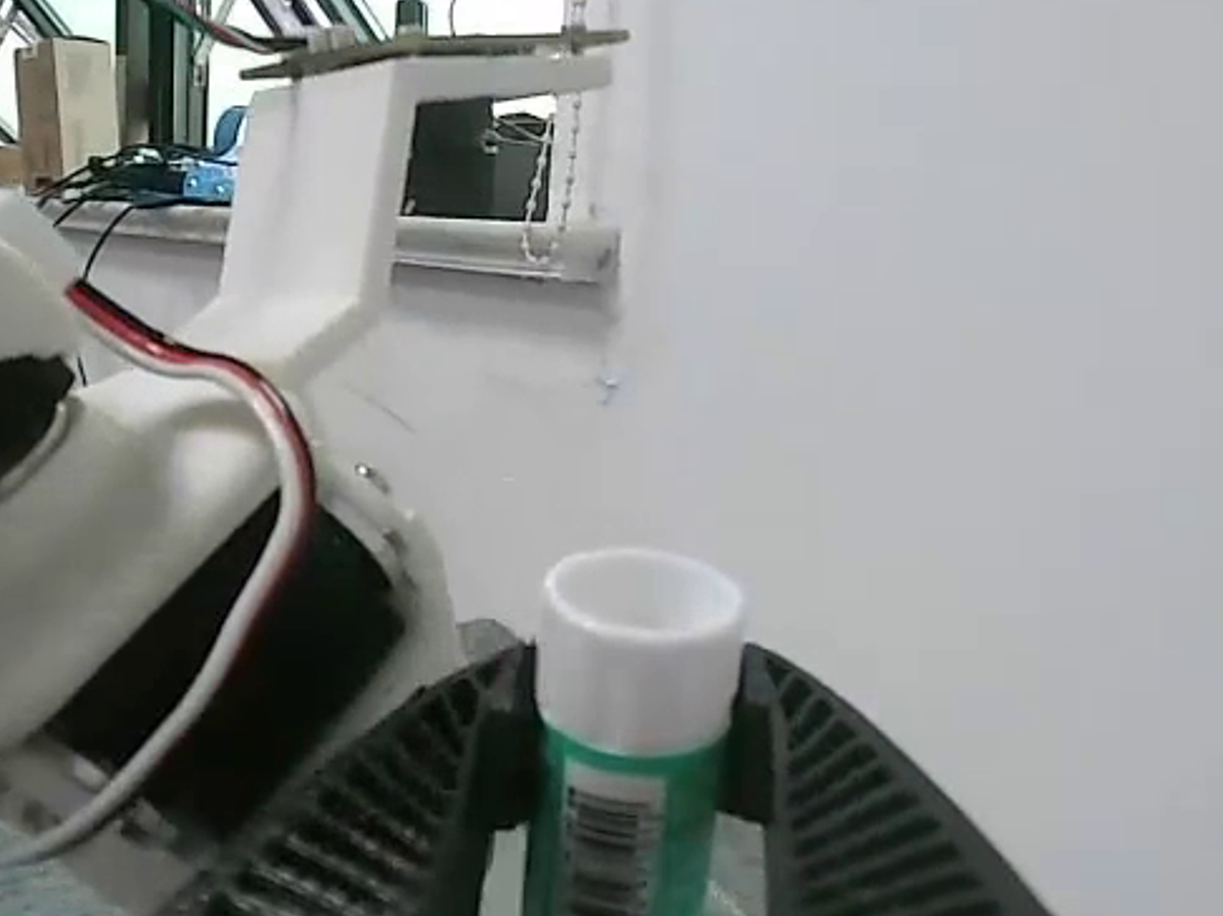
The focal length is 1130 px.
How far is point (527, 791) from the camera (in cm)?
11.9
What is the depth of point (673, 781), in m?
0.114
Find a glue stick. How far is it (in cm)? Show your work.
Position in the image: (640, 647)
Edge pixels: (541, 798), (714, 807)
Span in pixels = sqrt((714 - 541)^2 + (807 - 798)^2) = 173 px
Physical span ≈ 1.8 cm
Depth = focal length * physical span / span in pixels = 1130 * 1.8 / 173 = 11.8 cm
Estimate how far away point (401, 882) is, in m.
0.088
